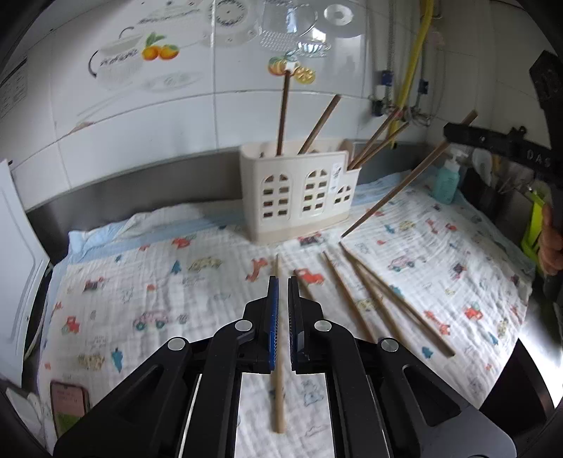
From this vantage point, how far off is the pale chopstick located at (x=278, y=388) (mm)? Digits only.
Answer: 171
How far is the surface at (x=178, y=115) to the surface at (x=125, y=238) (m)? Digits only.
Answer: 0.24
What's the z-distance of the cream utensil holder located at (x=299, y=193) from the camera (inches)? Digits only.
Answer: 12
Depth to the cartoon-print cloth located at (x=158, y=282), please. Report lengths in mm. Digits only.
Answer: 265
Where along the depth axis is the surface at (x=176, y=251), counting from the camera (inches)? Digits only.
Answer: 12
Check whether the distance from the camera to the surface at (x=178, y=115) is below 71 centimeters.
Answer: Yes.
